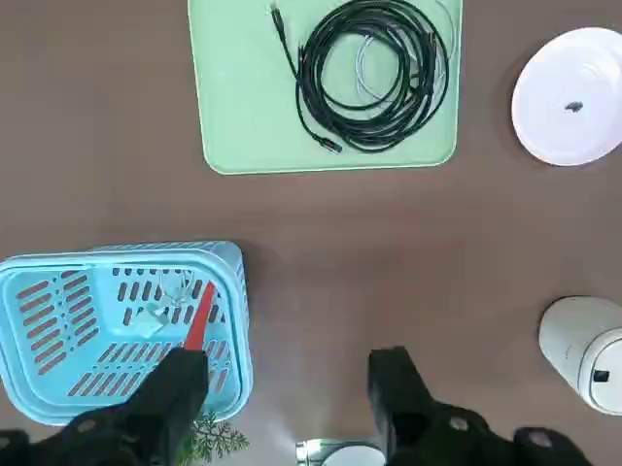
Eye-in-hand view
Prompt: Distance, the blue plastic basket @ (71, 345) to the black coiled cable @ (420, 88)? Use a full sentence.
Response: In the real scene, the blue plastic basket @ (71, 345) and the black coiled cable @ (420, 88) are separated by 64.9 cm, point to point.

